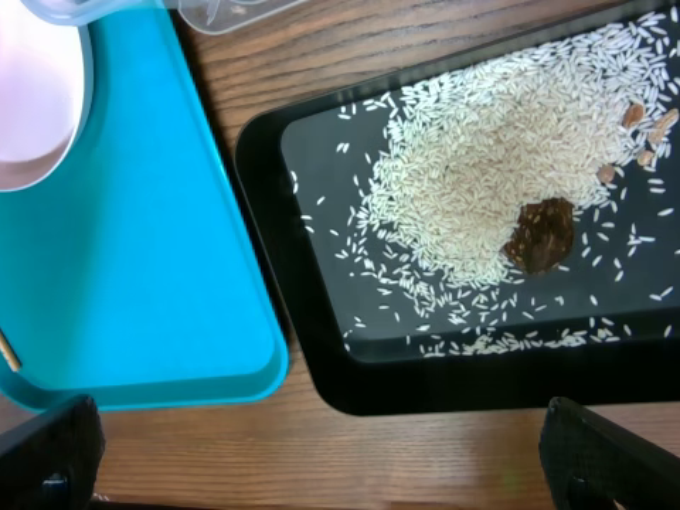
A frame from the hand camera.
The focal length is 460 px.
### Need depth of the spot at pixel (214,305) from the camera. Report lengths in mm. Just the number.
323

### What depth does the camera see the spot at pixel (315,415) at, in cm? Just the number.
34.6

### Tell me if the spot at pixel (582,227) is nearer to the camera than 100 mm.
no

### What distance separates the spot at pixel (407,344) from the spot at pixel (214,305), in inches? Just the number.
5.4

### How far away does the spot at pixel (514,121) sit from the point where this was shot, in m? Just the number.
0.229

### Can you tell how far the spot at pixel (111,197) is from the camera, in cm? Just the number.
30.6

